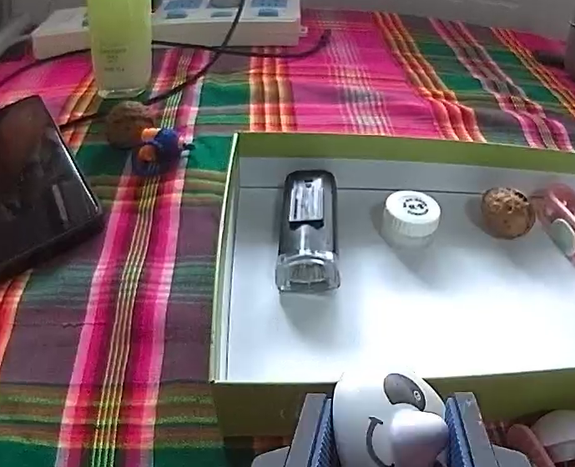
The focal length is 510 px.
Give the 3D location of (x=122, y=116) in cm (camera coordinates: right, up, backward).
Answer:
(-10.1, 7.1, -29.5)

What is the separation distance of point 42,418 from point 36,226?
0.342ft

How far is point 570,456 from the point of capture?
0.149 meters

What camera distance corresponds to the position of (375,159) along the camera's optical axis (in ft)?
0.877

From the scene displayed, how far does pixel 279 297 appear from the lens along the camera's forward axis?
0.222m

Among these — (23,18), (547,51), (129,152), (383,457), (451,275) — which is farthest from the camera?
(23,18)

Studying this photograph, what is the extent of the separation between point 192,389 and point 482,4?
62.1cm

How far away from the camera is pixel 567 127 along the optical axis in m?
0.355

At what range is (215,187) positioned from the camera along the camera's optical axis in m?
0.278

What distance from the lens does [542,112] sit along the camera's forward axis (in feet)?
1.238

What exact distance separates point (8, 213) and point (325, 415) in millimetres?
218

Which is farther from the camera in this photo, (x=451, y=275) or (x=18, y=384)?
(x=451, y=275)

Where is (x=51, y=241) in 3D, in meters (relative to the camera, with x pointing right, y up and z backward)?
(-0.118, -0.002, -0.237)

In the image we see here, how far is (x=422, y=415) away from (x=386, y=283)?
127 millimetres

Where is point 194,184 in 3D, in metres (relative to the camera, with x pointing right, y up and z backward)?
(-0.051, 0.027, -0.278)

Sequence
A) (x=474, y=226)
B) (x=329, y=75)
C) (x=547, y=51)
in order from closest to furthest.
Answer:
(x=474, y=226) → (x=329, y=75) → (x=547, y=51)

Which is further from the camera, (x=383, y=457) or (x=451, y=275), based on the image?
(x=451, y=275)

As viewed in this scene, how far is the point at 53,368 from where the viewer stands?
0.195m

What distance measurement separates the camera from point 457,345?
0.667 ft

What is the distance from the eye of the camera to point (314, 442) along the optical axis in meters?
0.099

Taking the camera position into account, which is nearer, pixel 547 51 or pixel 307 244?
pixel 307 244

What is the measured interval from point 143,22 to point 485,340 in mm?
308

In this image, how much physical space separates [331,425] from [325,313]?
4.08 inches
